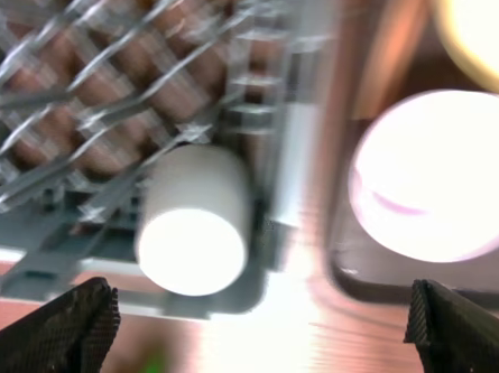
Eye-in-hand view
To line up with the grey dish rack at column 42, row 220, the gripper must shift left.
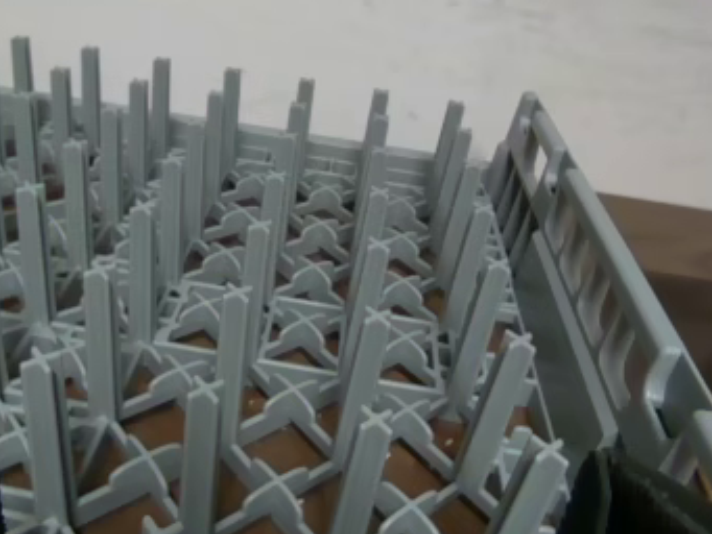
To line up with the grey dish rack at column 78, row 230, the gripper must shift left.
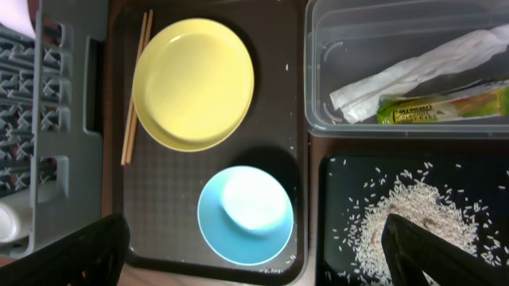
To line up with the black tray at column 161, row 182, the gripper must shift left.
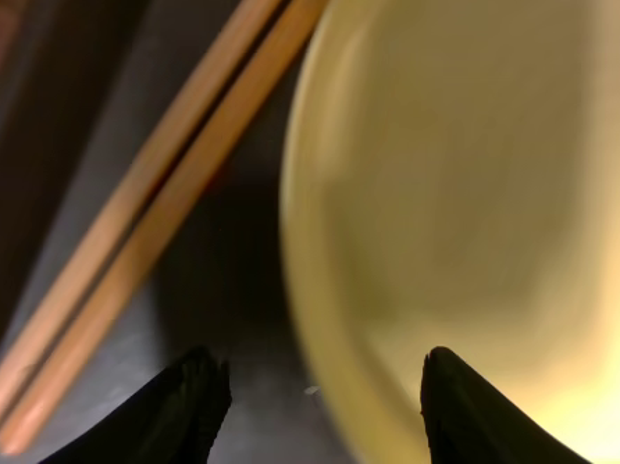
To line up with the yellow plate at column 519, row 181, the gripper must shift right.
